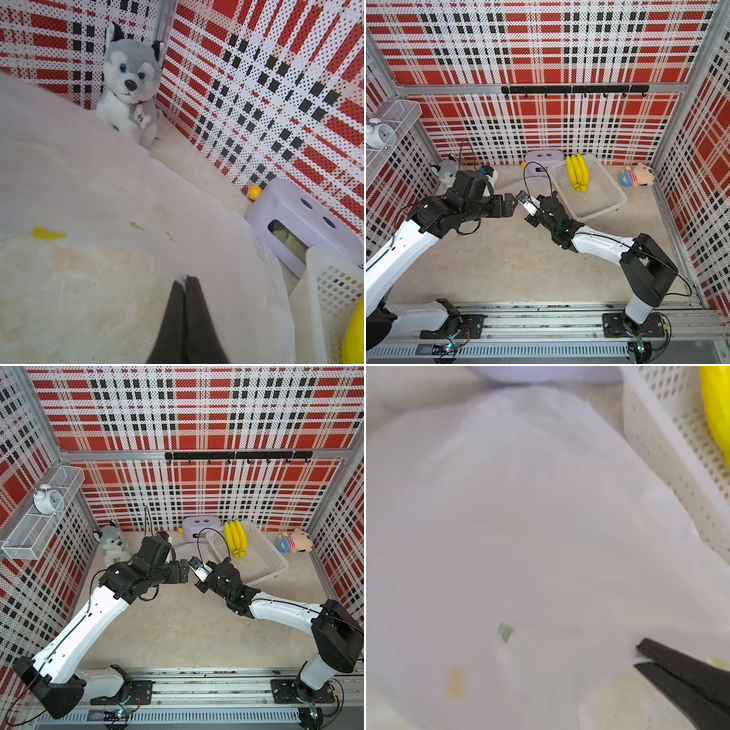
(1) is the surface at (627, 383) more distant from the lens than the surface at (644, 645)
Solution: yes
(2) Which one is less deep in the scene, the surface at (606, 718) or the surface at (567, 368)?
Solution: surface at (606, 718)
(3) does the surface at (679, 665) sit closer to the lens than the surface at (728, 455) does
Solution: yes
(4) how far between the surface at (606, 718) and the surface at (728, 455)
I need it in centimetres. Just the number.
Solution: 27.7
